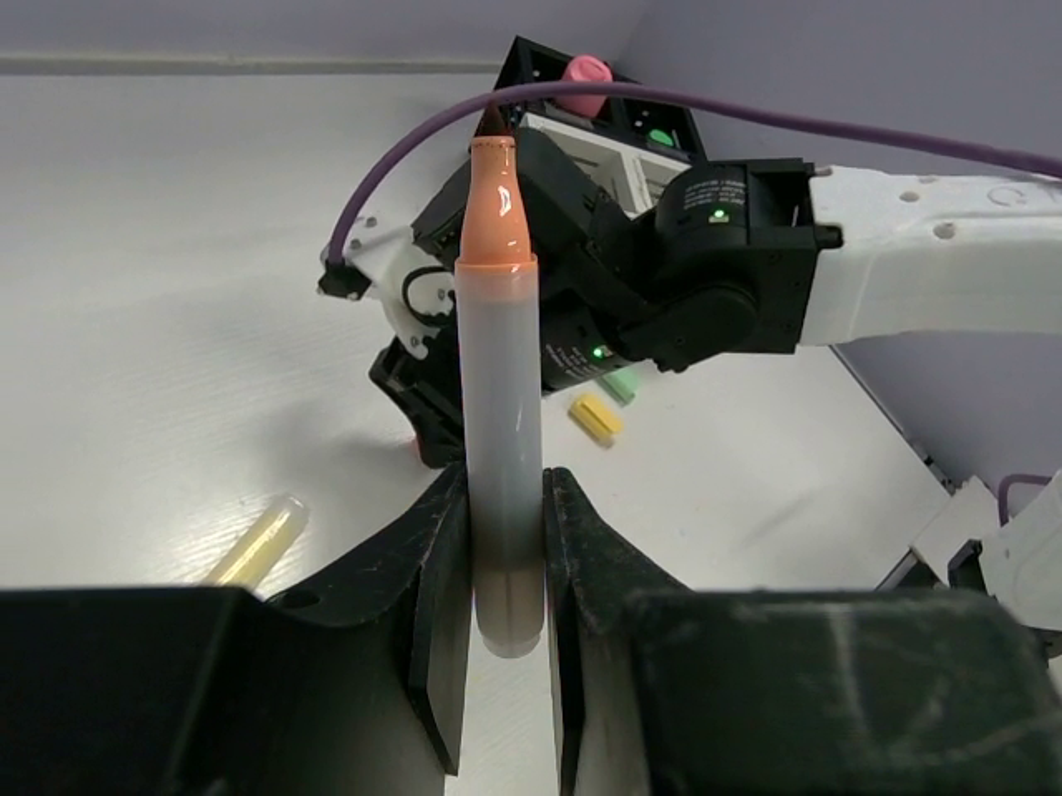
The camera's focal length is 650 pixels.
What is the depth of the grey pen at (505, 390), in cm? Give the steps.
Real size ≈ 1.4 cm
Opposite edges: (462, 392), (540, 390)
Size in the image = √((540 - 462)² + (392 - 390)²) = 78 px
Depth = focal length × real size / size in the image = 650 × 1.4 / 78 = 11.7 cm
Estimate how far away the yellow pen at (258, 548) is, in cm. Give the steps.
Real size ≈ 2.5 cm
Opposite edges: (243, 535), (275, 563)
Size in the image = √((275 - 243)² + (563 - 535)²) = 43 px
Depth = focal length × real size / size in the image = 650 × 2.5 / 43 = 37.8 cm
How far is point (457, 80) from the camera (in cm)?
73.2
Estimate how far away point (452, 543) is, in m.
0.096
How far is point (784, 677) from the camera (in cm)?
3.2
